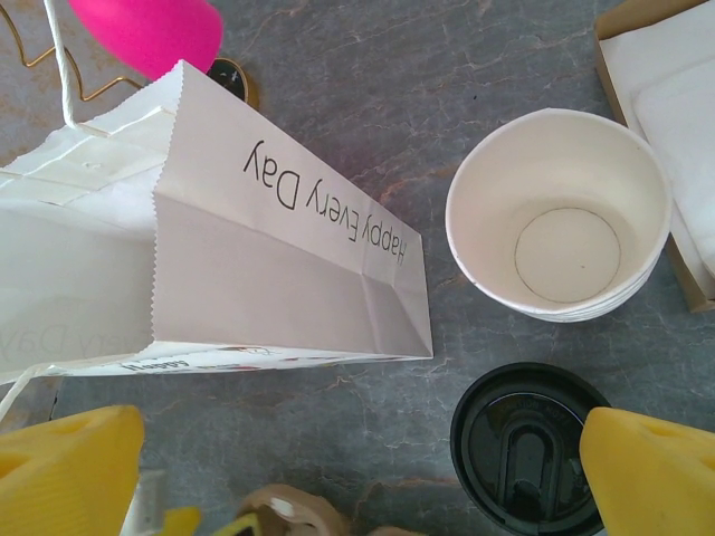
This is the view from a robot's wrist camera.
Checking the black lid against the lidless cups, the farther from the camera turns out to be the lidless cups.
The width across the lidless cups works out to 8.7 cm.
